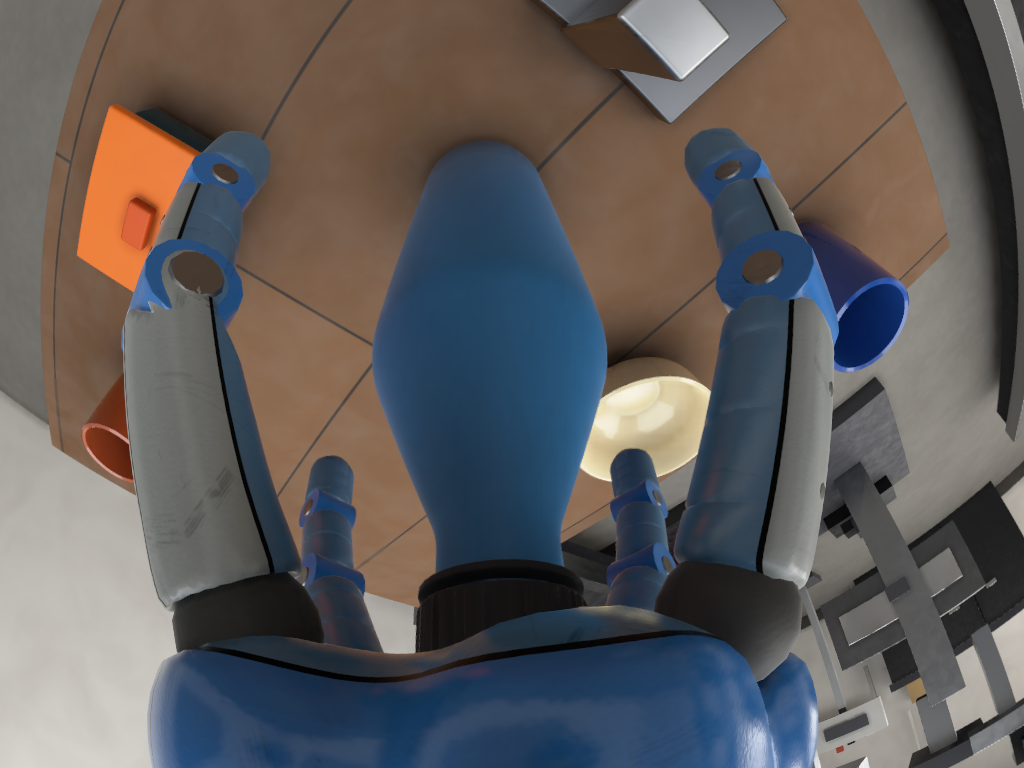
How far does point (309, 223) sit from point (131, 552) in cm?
213.2

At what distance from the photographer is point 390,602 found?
2.249 metres

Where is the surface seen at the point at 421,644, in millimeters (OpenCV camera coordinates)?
(-14, 41, 63)

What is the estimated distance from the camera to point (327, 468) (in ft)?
0.535

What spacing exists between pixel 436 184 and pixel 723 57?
164mm

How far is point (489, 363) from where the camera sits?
0.296ft

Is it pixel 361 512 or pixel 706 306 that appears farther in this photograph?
pixel 361 512

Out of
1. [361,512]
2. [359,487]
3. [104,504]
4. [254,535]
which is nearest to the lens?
[254,535]

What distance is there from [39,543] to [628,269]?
234.3 centimetres

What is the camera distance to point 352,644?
9.3cm

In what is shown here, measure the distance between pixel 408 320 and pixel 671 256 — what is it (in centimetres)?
22.4

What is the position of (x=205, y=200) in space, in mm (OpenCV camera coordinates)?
(-56, -34, 65)

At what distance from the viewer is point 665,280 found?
0.285 meters

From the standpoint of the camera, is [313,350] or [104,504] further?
[104,504]

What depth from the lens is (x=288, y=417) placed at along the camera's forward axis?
0.347 meters

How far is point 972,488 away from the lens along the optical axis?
2581 millimetres

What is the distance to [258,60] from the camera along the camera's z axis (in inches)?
6.84

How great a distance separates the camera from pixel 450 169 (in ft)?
0.593

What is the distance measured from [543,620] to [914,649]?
2239mm

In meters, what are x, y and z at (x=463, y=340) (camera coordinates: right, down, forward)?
(-0.010, -0.009, 0.093)

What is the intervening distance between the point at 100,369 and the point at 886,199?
66.9cm

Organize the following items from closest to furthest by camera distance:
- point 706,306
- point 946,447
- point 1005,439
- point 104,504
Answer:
1. point 706,306
2. point 104,504
3. point 946,447
4. point 1005,439

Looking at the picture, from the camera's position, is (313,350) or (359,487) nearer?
(313,350)
